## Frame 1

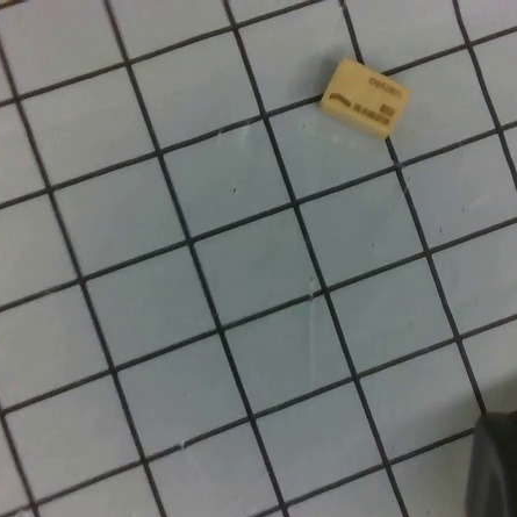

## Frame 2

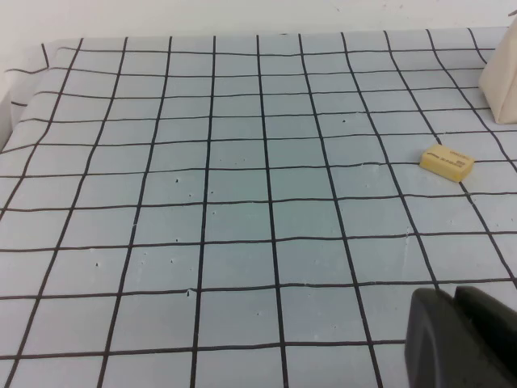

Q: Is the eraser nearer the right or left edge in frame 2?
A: Right.
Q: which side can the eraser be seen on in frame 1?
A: Right.
